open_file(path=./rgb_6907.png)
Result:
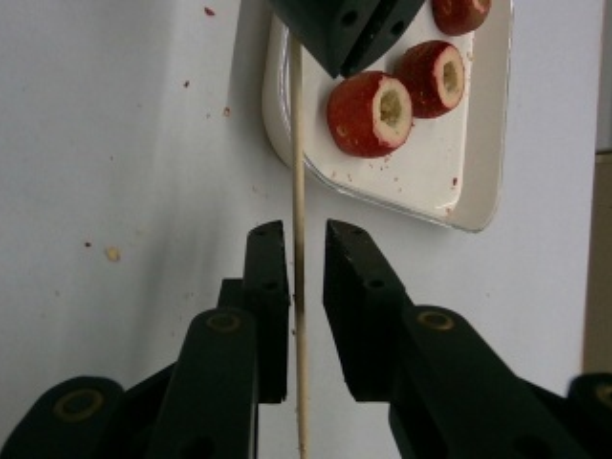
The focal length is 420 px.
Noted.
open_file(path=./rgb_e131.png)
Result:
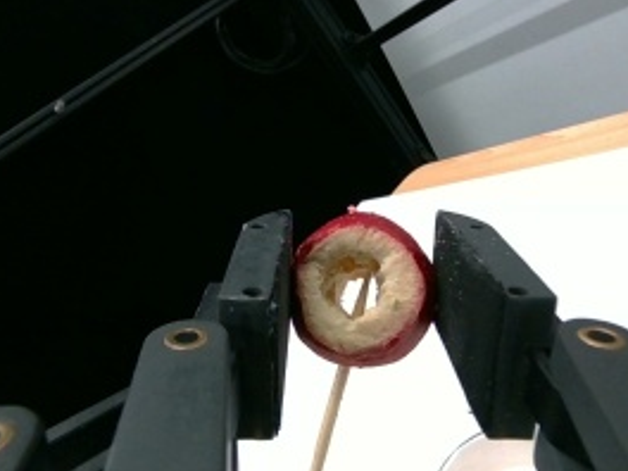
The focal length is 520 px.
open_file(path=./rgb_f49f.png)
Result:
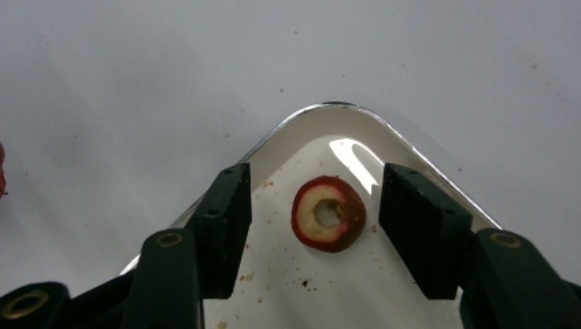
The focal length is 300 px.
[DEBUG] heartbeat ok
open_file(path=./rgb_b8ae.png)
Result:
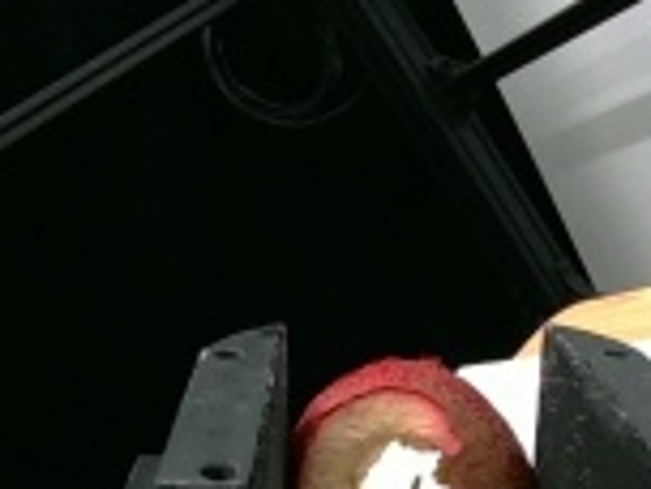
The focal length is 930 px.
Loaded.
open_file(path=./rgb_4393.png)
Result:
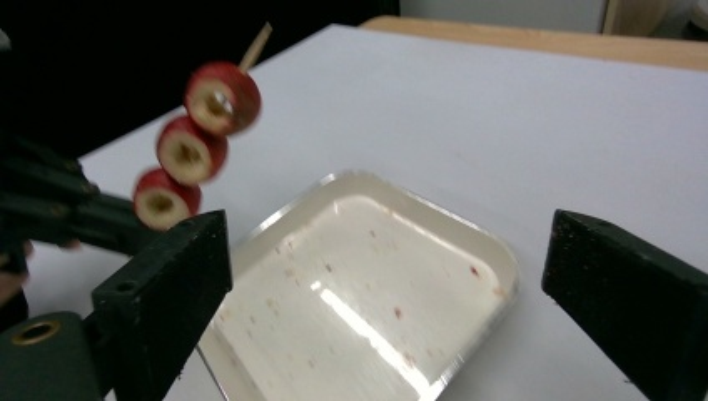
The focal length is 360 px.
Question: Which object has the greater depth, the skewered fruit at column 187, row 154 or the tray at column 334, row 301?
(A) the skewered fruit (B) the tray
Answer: B

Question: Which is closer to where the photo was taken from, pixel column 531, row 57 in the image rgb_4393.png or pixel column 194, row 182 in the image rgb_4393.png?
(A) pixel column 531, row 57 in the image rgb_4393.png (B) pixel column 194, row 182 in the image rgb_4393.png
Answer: B

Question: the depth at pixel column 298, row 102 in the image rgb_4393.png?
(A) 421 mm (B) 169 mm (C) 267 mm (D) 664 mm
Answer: A

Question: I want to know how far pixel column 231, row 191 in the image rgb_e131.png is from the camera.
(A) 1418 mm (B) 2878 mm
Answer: A

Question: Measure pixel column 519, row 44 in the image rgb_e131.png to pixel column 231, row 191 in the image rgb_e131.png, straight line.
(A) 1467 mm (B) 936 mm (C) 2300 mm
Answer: B

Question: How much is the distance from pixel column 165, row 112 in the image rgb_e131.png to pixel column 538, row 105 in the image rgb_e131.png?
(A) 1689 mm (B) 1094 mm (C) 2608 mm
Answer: B

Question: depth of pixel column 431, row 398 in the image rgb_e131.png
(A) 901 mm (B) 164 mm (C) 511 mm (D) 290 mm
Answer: D

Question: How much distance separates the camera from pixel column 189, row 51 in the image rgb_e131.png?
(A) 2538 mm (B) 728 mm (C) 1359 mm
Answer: C

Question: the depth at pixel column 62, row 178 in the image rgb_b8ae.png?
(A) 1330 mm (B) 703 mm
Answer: A

